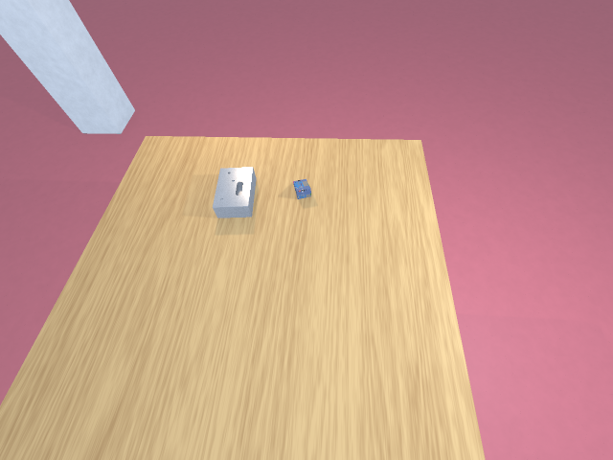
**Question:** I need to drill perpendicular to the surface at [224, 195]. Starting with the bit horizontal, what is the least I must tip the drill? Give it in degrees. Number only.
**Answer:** 90

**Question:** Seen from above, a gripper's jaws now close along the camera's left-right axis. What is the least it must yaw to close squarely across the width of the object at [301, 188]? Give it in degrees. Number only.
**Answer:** 9

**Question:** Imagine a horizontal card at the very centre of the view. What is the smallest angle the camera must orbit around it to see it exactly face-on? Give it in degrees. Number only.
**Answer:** 33

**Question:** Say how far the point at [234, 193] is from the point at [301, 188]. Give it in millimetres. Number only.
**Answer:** 209

